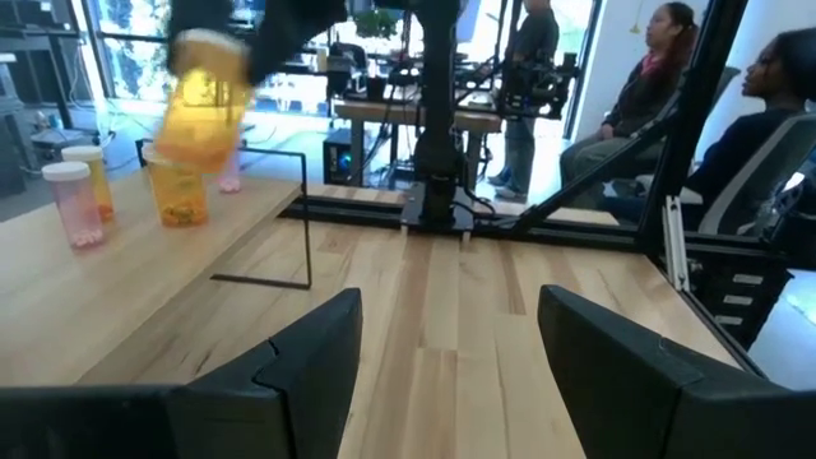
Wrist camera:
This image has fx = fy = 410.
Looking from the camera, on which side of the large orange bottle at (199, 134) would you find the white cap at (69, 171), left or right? Left.
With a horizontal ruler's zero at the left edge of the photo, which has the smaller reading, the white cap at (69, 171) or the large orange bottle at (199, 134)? The white cap.
